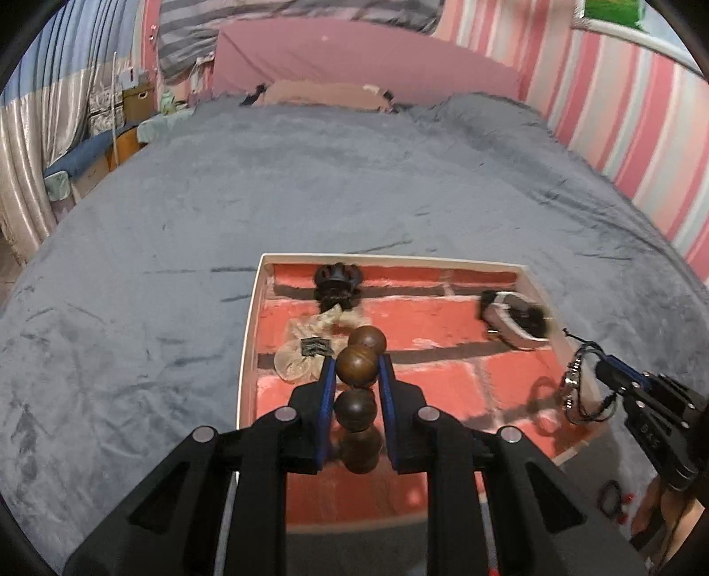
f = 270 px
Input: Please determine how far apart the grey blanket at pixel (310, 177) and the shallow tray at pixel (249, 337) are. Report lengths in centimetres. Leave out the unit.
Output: 36.4
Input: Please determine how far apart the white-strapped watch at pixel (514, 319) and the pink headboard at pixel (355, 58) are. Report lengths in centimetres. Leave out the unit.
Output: 163.8
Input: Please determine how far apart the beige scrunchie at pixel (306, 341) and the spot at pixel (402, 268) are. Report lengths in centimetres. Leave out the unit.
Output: 14.0
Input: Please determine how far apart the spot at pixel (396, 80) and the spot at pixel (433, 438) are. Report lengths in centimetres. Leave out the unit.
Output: 175.5
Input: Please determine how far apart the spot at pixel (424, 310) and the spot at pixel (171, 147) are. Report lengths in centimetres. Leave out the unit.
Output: 77.8
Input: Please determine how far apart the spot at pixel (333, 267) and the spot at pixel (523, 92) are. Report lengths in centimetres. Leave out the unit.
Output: 205.2
